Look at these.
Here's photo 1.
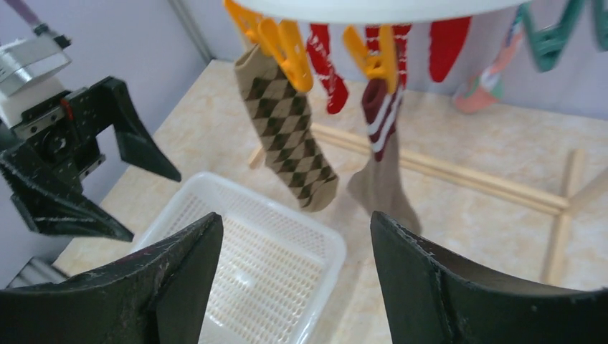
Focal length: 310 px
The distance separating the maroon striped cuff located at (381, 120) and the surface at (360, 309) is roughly 41.3 centimetres.
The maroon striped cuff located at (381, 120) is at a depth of 21.1 centimetres.
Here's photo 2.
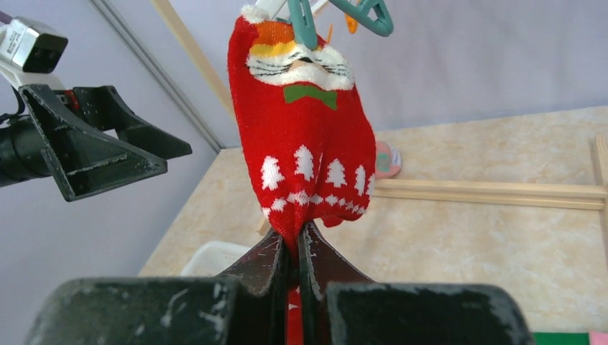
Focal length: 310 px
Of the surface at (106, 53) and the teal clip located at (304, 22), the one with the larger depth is the surface at (106, 53).
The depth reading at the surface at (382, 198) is 63.9 centimetres.
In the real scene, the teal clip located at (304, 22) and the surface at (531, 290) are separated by 47.0 centimetres, point to point.
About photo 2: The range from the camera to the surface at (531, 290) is 42.1 centimetres.
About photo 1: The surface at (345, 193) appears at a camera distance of 64.1 centimetres.
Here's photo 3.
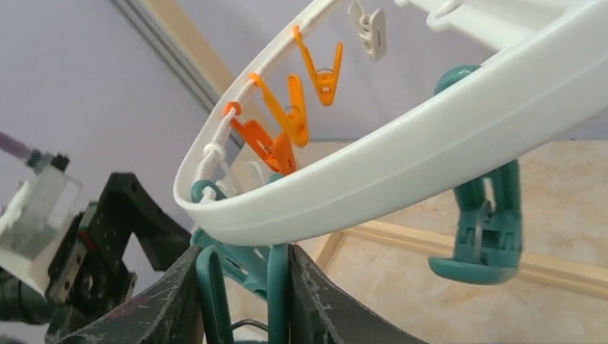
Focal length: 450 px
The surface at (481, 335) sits 52.3 centimetres from the camera.
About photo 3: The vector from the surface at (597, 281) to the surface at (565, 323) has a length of 5.6 centimetres.
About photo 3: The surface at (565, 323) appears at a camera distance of 49.1 centimetres.
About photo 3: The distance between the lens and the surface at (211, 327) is 11.7 centimetres.
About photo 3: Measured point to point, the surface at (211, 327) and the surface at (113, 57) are 83.4 centimetres apart.
